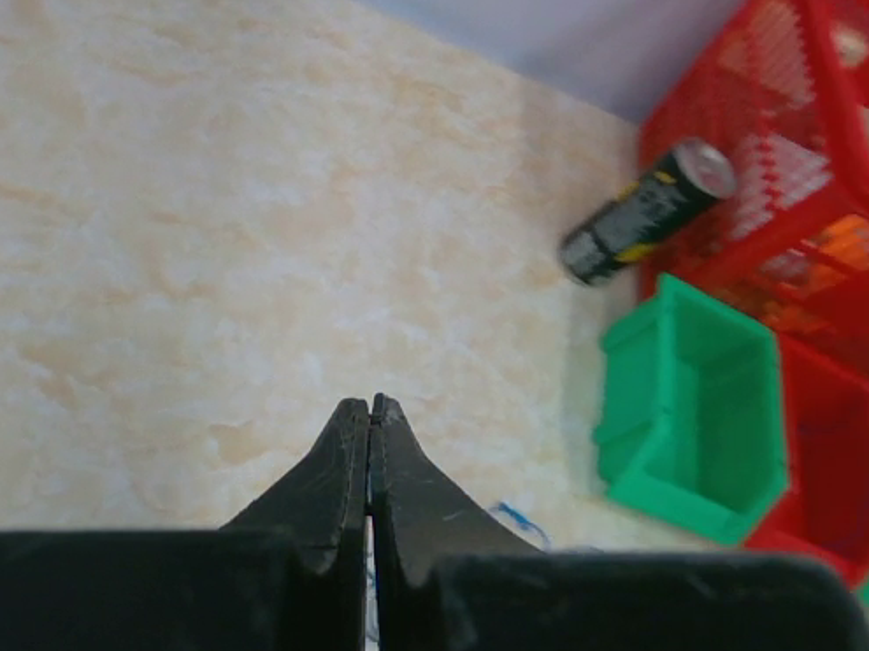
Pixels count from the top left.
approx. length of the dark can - 15.2 cm.
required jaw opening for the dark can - 4.9 cm.
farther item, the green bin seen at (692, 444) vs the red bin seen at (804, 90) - The green bin.
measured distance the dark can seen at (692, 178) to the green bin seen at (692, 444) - 23.2 cm.
